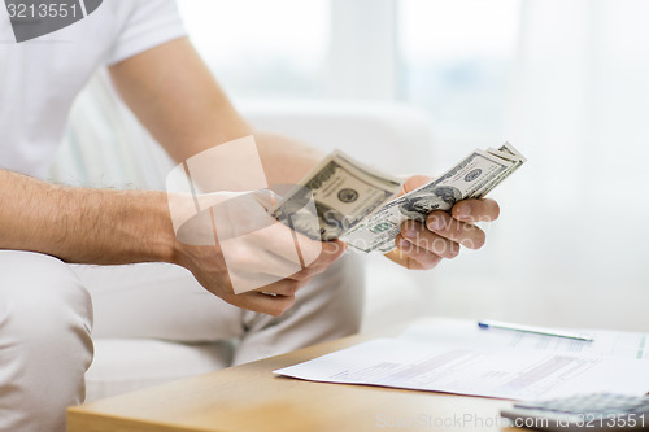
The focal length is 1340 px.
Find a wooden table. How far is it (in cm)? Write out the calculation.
Pixel: (286, 405)
Edge pixels: (72, 409), (508, 405)
Apparent size = sqrt((508 - 72)^2 + (409 - 405)^2) = 436 px
Actual size: about 37.8 cm
Distance = focal length * actual size / apparent size = 1340 * 37.8 / 436 = 116.2 cm
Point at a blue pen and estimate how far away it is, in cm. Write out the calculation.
Pixel: (534, 330)
Edge pixels: (478, 322), (592, 339)
Apparent size = sqrt((592 - 478)^2 + (339 - 322)^2) = 115 px
Actual size: about 13.2 cm
Distance = focal length * actual size / apparent size = 1340 * 13.2 / 115 = 153.8 cm
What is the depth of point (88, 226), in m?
1.360
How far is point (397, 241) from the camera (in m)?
1.458
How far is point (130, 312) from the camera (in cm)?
163.5
